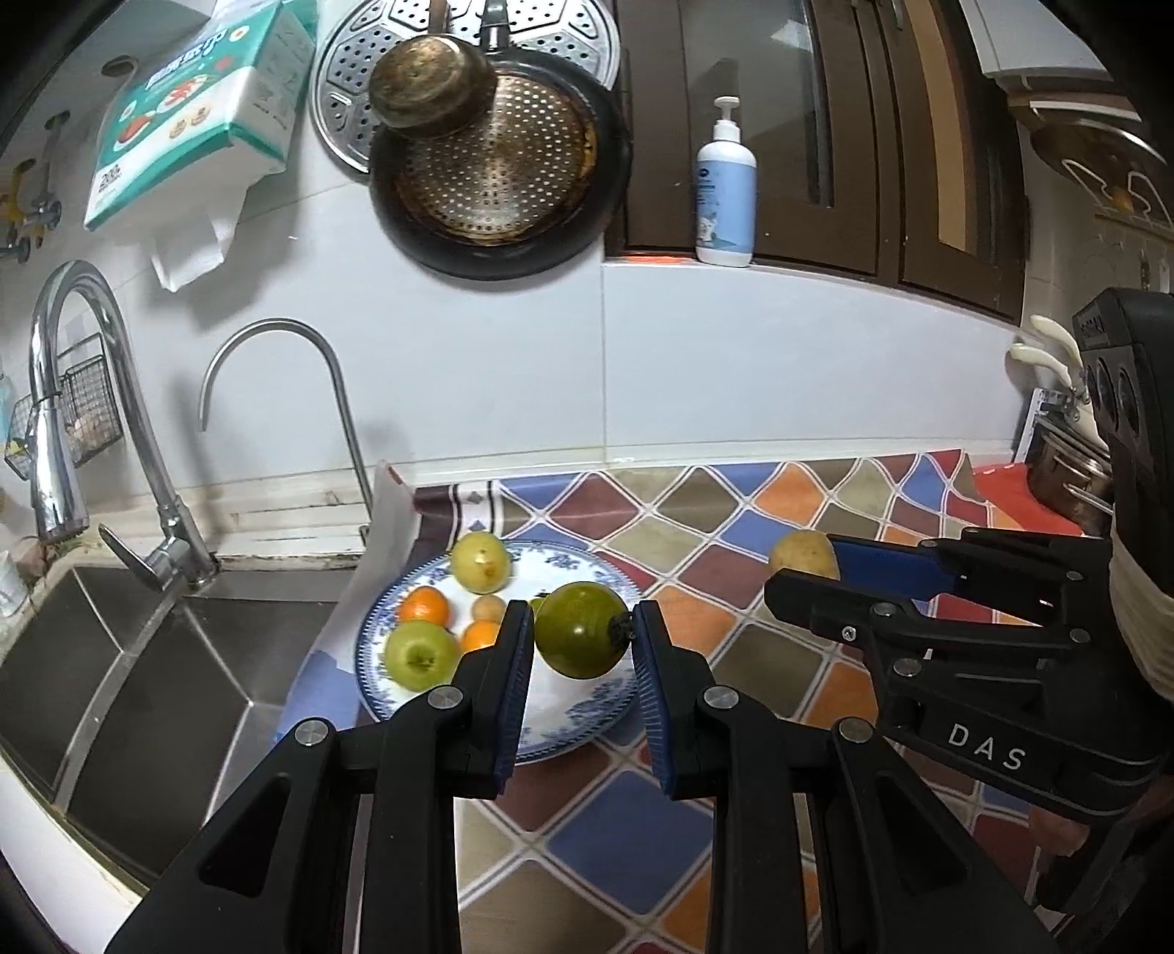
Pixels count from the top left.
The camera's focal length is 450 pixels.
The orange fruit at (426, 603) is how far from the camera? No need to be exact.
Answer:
12 inches
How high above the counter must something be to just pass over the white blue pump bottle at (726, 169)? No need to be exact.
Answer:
15 inches
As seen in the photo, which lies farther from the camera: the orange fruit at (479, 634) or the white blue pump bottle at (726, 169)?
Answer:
the white blue pump bottle
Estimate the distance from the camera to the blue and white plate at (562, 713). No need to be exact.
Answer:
10 inches
